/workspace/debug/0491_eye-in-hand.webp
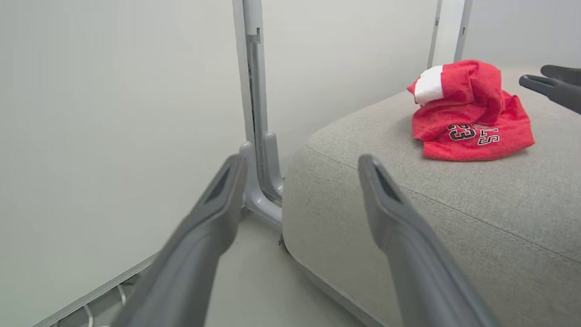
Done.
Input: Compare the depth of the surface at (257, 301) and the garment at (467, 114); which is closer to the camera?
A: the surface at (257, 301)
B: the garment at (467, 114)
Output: B: the garment at (467, 114)
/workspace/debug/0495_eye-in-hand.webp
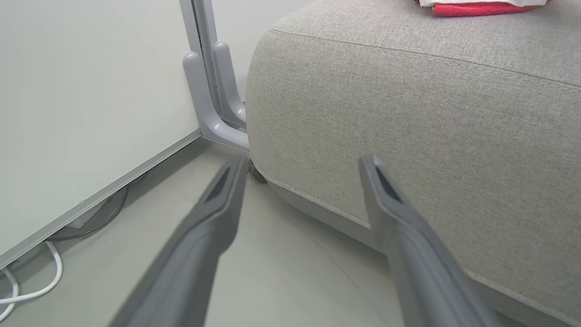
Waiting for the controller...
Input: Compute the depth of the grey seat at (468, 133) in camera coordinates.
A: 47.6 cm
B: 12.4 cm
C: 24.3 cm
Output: C: 24.3 cm
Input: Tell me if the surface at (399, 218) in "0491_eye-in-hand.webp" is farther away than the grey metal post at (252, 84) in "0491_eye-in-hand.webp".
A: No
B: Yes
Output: A: No
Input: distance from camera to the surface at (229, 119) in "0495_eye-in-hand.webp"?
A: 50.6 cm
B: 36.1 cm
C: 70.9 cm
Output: C: 70.9 cm
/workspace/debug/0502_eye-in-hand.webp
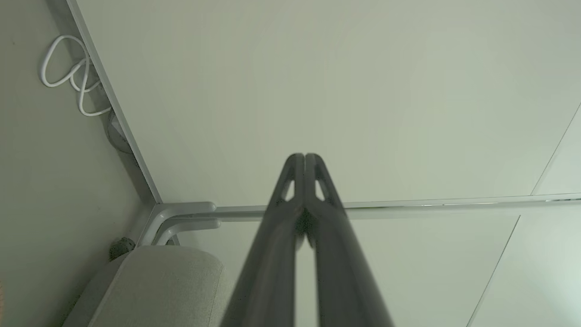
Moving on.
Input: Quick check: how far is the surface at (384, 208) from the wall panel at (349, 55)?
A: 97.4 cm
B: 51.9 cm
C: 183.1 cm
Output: B: 51.9 cm
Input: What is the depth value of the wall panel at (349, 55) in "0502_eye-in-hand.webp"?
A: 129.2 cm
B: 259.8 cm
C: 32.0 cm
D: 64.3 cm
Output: D: 64.3 cm
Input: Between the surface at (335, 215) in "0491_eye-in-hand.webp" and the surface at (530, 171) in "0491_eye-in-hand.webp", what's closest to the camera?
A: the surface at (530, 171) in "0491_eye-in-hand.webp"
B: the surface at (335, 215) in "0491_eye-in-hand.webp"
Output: A: the surface at (530, 171) in "0491_eye-in-hand.webp"
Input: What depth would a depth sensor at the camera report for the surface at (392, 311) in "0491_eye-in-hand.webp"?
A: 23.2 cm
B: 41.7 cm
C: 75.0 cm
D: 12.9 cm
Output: B: 41.7 cm
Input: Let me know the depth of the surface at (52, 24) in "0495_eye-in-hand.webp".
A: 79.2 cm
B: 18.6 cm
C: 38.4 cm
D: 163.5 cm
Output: C: 38.4 cm
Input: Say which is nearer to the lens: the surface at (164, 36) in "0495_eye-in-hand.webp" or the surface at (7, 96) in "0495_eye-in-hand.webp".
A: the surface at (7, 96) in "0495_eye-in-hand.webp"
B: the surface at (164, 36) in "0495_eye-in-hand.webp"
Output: A: the surface at (7, 96) in "0495_eye-in-hand.webp"
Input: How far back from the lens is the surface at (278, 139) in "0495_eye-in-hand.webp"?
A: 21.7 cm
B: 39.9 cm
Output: B: 39.9 cm
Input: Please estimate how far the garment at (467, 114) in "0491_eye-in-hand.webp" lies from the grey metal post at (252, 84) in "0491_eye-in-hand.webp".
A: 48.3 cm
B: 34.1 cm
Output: A: 48.3 cm
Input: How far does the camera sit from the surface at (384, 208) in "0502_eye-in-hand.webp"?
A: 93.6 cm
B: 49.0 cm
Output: A: 93.6 cm
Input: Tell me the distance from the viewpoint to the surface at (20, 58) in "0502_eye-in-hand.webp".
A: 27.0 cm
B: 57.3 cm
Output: B: 57.3 cm
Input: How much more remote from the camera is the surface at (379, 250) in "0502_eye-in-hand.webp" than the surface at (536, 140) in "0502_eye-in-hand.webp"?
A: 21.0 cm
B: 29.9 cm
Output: B: 29.9 cm
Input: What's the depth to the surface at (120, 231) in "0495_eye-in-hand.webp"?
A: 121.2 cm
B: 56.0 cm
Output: B: 56.0 cm
